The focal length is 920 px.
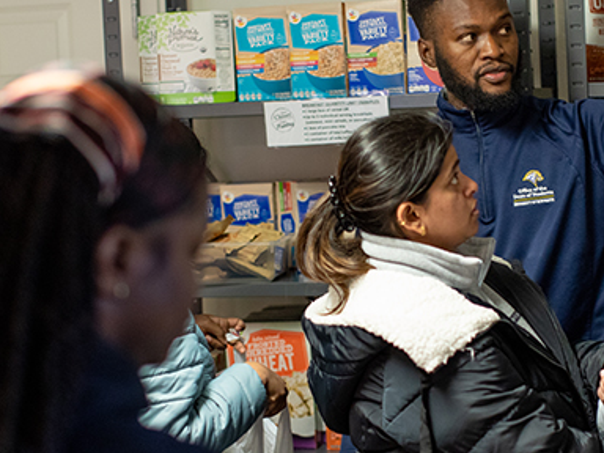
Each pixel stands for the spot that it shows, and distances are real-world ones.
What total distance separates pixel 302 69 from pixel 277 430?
1.05 metres

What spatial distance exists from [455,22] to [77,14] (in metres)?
1.62

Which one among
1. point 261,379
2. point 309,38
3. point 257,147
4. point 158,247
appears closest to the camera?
point 158,247

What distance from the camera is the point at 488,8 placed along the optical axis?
2453 millimetres

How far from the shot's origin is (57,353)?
2.57 feet

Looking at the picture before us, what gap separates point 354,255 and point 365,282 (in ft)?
0.31

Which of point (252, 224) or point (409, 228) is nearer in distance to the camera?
point (409, 228)

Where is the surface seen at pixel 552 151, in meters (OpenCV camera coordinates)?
(0.68, -0.20, 2.42)

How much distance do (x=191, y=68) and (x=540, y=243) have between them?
1.18 meters

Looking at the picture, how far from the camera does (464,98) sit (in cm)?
248

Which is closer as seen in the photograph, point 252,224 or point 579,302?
point 579,302

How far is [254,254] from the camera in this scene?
2.83m

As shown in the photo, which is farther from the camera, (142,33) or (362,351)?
(142,33)

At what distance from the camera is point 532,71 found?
2.64 m

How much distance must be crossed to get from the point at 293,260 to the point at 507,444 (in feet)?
4.63

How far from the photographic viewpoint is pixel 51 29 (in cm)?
353

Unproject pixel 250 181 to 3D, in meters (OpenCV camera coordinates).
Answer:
(-0.18, -0.16, 3.36)

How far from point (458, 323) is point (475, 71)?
105 centimetres

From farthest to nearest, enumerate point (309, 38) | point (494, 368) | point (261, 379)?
point (309, 38), point (261, 379), point (494, 368)

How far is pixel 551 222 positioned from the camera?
2402 mm

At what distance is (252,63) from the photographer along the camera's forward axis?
282 cm

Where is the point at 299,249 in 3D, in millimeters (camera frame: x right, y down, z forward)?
(-3, 48, 1974)

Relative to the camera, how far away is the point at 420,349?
1595 millimetres
